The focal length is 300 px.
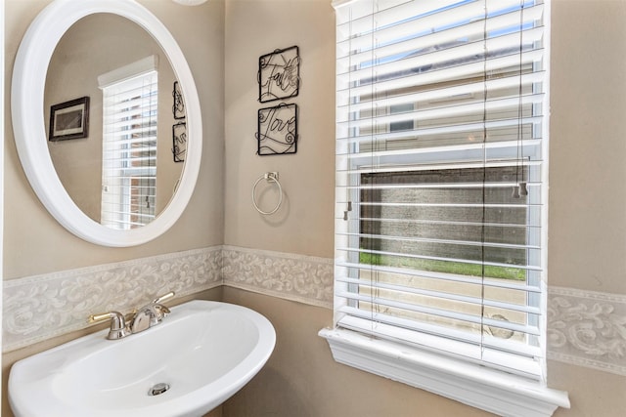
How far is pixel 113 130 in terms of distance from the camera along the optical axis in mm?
1048

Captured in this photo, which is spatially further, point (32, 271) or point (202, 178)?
point (202, 178)

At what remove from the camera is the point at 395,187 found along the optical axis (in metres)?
1.05

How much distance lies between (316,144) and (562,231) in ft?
2.61

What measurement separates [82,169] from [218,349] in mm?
764

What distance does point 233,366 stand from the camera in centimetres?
99

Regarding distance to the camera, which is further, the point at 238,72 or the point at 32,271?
the point at 238,72

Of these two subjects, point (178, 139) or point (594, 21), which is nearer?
point (594, 21)

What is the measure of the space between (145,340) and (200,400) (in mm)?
459

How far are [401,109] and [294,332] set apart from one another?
953 mm

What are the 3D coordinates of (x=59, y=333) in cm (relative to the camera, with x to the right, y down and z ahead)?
(-78, 38, 91)

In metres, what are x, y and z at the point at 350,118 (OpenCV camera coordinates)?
(0.14, -0.34, 1.13)

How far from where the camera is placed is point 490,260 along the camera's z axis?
3.02ft

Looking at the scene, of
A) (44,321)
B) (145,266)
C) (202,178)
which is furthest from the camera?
(202,178)

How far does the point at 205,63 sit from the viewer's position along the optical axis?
1.31 metres

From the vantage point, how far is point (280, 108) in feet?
3.98

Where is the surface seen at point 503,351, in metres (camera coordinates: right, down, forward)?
(0.56, 0.42, 0.88)

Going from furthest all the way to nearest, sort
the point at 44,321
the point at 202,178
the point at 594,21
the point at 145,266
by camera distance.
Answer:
the point at 202,178 > the point at 145,266 > the point at 44,321 > the point at 594,21

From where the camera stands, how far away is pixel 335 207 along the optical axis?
1.09 metres

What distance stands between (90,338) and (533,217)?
1419 mm

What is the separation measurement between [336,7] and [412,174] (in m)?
0.65

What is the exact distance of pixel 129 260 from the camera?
107 centimetres

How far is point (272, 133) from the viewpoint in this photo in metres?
1.24
